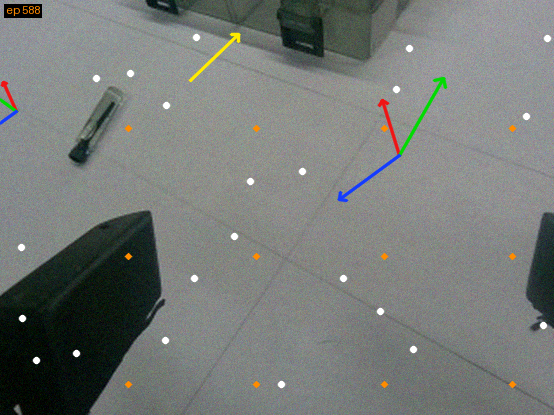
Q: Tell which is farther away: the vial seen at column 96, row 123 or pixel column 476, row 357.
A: The vial seen at column 96, row 123
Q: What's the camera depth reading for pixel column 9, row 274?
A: 194 mm
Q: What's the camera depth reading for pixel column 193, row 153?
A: 210 mm
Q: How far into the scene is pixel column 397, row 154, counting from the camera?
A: 184 mm
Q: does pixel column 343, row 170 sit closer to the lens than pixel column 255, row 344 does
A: No
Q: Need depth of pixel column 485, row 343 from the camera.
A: 137 mm
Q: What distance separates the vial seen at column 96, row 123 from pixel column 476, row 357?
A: 229 mm
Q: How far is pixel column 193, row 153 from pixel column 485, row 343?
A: 166 mm
